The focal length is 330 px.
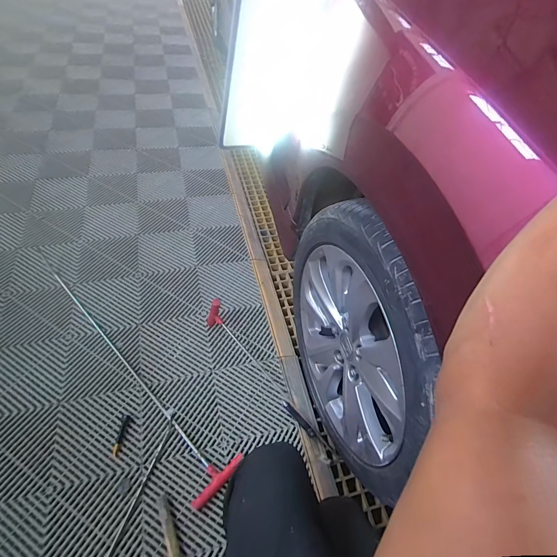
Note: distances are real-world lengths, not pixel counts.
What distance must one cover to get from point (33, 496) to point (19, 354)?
347 millimetres

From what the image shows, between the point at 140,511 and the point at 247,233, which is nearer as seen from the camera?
the point at 140,511

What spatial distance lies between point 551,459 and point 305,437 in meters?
0.77

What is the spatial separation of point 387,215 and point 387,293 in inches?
5.21

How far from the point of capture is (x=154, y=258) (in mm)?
1151

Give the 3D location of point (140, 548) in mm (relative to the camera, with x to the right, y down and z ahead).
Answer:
(-293, 575, 696)

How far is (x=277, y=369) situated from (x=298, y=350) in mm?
93

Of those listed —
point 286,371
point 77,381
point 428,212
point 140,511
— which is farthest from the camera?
point 286,371

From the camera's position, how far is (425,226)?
366 mm

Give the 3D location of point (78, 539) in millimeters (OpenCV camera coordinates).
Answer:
(-450, 586, 735)

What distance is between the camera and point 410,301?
46.4 cm

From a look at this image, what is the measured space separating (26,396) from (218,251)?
2.256 feet

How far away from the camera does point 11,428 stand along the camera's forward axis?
0.76 meters

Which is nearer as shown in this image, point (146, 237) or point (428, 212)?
point (428, 212)

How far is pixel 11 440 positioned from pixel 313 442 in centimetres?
71.5

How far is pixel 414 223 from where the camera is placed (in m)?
0.38

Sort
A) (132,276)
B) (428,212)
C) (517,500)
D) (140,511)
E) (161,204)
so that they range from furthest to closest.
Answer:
(161,204) > (132,276) > (140,511) > (428,212) > (517,500)

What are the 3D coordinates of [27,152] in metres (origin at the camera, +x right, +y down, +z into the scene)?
(-1.136, -0.571, 1.480)

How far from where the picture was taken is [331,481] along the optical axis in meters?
0.82

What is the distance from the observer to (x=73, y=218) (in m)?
1.24

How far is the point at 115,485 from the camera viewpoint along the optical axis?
75.8 cm

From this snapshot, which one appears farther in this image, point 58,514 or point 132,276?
point 132,276

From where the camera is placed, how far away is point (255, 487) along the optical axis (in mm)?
565
